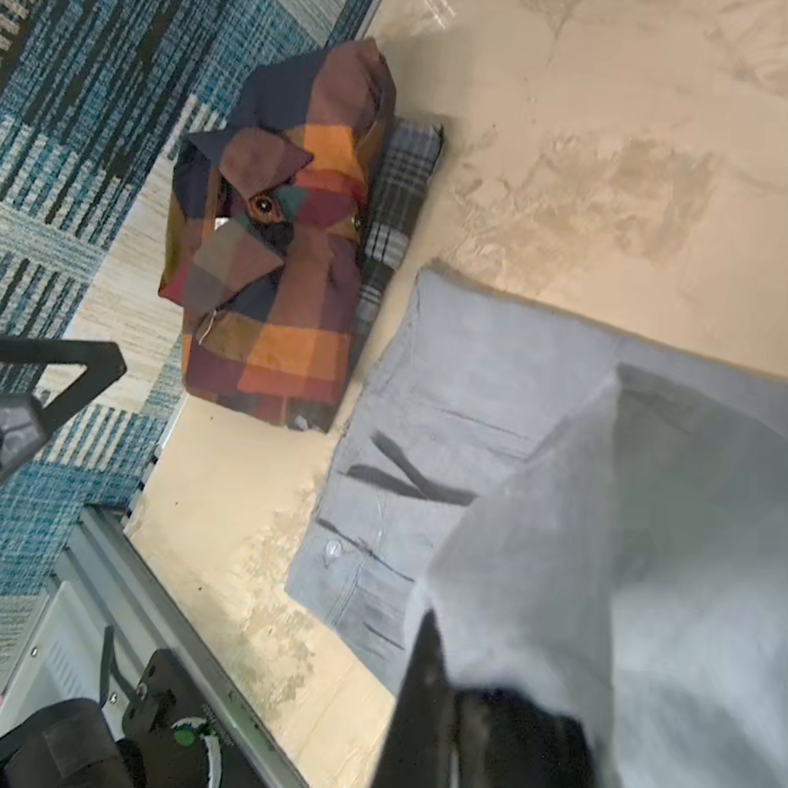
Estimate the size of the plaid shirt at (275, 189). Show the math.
True size ≈ 28.5 cm
Edges: (237, 410), (298, 58)
Size in the image = sqrt((298 - 237)^2 + (410 - 58)^2) = 357 px
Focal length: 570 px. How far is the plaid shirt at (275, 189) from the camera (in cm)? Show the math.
Depth = focal length * true size / size in the image = 570 * 28.5 / 357 = 45.5 cm
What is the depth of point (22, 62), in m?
0.493
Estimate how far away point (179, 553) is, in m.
0.535
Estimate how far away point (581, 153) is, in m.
0.436
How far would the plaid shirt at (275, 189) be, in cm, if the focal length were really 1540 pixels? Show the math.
Depth = focal length * true size / size in the image = 1540 * 28.5 / 357 = 122.9 cm
